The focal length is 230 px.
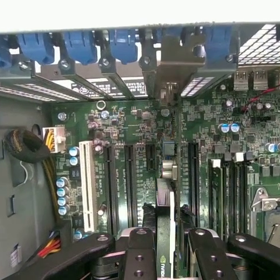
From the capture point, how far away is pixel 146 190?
0.227 metres

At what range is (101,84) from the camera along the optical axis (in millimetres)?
153

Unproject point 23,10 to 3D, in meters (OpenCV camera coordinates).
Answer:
(-0.036, -0.040, 0.073)

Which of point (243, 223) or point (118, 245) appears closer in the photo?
point (118, 245)

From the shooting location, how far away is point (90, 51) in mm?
104

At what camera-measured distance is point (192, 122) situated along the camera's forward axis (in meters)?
0.221

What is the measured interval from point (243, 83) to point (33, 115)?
19.0cm

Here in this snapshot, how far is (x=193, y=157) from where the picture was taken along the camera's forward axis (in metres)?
0.220

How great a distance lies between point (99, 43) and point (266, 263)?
0.118m

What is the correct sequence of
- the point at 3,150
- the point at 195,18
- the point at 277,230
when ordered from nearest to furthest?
the point at 195,18, the point at 3,150, the point at 277,230

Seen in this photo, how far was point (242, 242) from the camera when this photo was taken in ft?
0.307

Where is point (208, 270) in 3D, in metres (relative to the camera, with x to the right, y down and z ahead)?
(0.023, 0.044, 0.074)

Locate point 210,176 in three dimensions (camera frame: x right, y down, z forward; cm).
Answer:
(6.8, 3.5, 21.8)

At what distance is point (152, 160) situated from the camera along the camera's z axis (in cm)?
21.7

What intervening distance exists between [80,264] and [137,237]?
0.026 metres

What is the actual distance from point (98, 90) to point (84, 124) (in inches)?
2.50

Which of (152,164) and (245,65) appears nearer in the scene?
(245,65)

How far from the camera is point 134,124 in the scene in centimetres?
22.5

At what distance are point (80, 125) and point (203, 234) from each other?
0.534ft

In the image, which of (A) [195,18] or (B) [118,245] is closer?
(A) [195,18]

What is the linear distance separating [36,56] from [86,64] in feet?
0.073

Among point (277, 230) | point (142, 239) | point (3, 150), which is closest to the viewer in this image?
point (142, 239)

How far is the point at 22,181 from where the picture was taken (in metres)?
0.188
